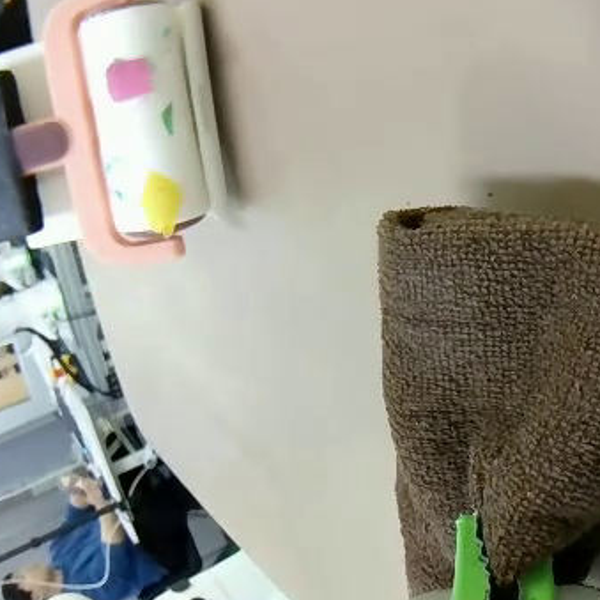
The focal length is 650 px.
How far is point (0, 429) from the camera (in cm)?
493.2
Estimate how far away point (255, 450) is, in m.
0.423
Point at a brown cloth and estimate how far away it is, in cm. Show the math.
Pixel: (558, 353)
Endpoints: (557, 219), (574, 541)
Size in pixels = √((574 − 557)² + (541 − 219)²) = 322 px
Real size ≈ 6.4 cm
Depth = focal length × real size / size in pixels = 650 × 6.4 / 322 = 12.9 cm
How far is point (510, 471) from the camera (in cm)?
12.5
